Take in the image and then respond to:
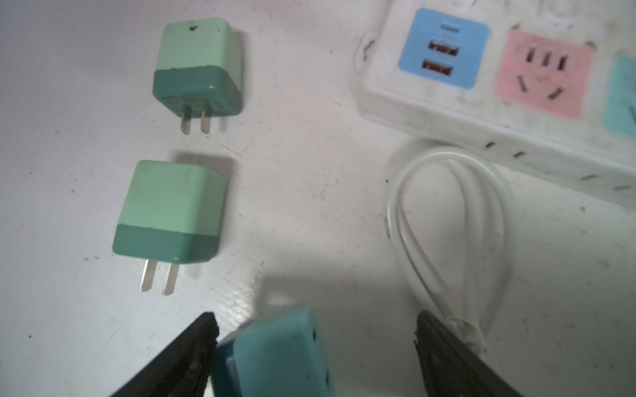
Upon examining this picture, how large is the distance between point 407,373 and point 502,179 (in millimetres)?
103

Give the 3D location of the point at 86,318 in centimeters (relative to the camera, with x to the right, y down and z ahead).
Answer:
(-13.2, 6.6, 12.8)

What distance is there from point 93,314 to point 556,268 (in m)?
0.247

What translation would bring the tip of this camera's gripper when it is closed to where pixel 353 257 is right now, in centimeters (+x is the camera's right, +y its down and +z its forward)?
(2.0, -1.9, 2.4)

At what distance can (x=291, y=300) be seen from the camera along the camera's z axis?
11.8 cm

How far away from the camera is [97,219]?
138mm

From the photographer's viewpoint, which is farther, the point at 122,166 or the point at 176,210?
the point at 122,166

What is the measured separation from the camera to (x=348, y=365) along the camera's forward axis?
0.362 ft

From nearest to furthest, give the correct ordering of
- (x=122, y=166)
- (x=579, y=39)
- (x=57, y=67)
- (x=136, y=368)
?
1. (x=579, y=39)
2. (x=136, y=368)
3. (x=122, y=166)
4. (x=57, y=67)

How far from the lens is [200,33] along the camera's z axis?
0.124 metres

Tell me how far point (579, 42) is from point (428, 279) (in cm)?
11.8

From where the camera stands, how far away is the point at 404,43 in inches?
4.13

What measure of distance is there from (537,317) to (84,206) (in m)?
0.258

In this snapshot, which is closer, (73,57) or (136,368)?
(136,368)

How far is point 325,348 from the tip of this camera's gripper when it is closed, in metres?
0.029

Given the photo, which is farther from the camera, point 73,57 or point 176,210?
point 73,57

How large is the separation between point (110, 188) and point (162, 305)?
78mm

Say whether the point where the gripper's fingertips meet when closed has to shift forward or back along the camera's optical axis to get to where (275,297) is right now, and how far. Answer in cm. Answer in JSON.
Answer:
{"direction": "forward", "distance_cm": 2.5}

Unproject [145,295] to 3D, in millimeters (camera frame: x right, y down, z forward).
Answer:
(-98, 54, 127)

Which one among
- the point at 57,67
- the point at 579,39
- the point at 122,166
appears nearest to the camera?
the point at 579,39

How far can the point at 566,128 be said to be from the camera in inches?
3.56

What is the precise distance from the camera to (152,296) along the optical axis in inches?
4.97

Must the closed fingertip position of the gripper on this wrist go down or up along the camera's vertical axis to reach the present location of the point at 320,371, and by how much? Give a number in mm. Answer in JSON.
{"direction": "down", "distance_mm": 17}

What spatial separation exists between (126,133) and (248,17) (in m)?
0.110

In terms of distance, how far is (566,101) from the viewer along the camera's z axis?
9.2 centimetres

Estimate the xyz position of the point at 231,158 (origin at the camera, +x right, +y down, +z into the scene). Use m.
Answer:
(-0.052, -0.021, 0.136)

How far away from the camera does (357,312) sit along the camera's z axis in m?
0.114
